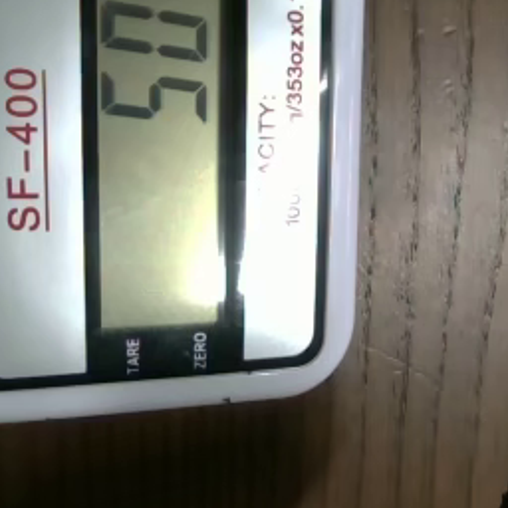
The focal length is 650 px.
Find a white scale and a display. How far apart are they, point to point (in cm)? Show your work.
White scale: pixel (18, 231), depth ≈ 9.1 cm
Display: pixel (159, 52), depth ≈ 9.4 cm
Offset in the image plane ≈ 3.3 cm
Depth offset = 9.4 − 9.1 = 0.3 cm
Total distance = √(offset in the image plane² + depth offset²) = √(3.3² + 0.3²) = 3.3 cm
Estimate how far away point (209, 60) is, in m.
0.10
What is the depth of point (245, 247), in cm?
10.1
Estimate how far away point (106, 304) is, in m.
0.10
